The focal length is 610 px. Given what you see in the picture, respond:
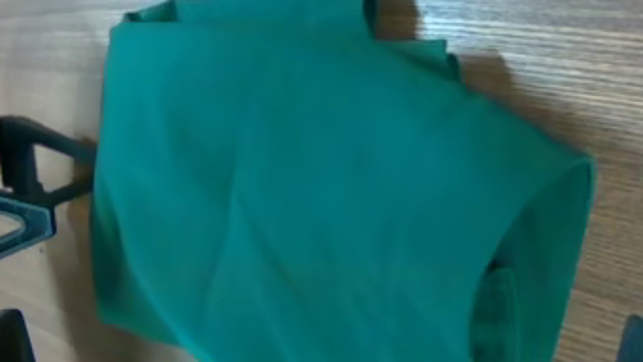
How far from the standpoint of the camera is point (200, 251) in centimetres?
27.0

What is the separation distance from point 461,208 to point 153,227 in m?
0.157

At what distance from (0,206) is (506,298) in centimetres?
23.0

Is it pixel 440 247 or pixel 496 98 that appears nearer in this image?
pixel 440 247

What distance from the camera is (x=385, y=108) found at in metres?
0.211

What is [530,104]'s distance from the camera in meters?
0.241

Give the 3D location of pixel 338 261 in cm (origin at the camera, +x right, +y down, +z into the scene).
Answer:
(0.6, 2.7, 21.7)

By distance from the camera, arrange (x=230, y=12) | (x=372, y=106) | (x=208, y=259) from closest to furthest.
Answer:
(x=372, y=106), (x=208, y=259), (x=230, y=12)

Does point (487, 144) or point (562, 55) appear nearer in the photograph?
point (487, 144)

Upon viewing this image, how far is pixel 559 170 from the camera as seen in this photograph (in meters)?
0.184

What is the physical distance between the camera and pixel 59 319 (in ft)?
1.436

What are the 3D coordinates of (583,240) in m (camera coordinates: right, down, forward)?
(0.099, 0.022, 0.232)

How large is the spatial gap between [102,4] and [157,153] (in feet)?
0.574

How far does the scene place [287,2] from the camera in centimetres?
28.8

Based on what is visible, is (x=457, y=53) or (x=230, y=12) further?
(x=230, y=12)

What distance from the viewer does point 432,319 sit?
193 millimetres

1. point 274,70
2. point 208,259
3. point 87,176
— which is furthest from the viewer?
point 87,176

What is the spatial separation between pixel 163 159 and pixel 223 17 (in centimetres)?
7.9

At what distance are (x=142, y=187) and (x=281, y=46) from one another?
10.2cm

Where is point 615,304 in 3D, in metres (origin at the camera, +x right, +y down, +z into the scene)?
(0.108, 0.045, 0.226)

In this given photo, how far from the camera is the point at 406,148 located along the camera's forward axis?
0.670ft

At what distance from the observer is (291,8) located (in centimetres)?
28.5

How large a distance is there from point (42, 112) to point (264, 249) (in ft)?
0.945
